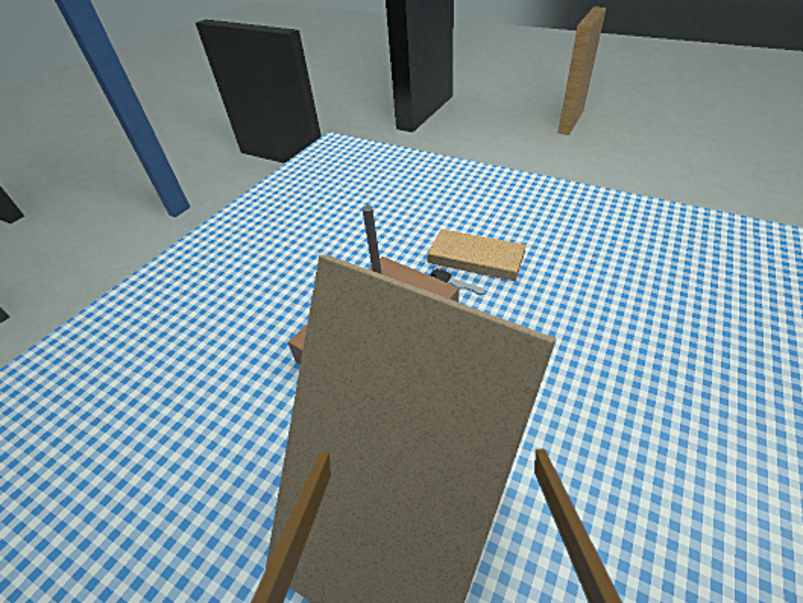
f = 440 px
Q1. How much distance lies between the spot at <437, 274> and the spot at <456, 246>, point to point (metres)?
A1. 0.033 m.

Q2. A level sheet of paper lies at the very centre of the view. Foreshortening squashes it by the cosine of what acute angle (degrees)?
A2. 45°.

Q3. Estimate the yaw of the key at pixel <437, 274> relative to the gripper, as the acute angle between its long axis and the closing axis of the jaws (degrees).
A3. 28°.

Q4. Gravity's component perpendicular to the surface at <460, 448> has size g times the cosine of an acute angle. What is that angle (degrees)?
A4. 58°.

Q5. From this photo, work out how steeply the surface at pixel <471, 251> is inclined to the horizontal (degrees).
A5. 0°.

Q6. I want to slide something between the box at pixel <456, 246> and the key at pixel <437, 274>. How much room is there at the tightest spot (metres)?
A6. 0.008 m.

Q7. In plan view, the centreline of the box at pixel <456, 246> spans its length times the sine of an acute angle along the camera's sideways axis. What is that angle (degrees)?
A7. 64°.

